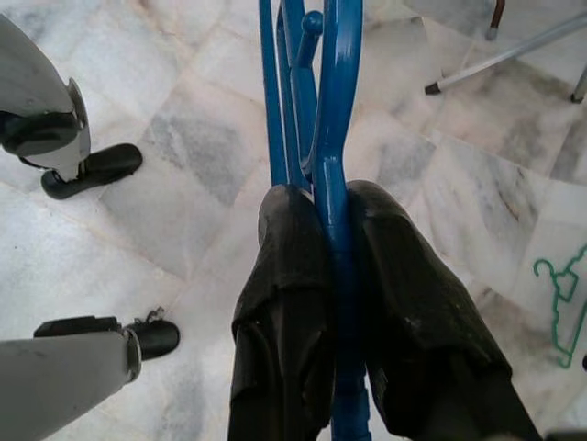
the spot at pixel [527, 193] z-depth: 93.9cm
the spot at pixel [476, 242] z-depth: 88.6cm
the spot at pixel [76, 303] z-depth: 69.2cm
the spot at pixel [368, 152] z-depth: 88.1cm
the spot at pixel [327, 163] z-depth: 8.2cm
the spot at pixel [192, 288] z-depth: 73.3cm
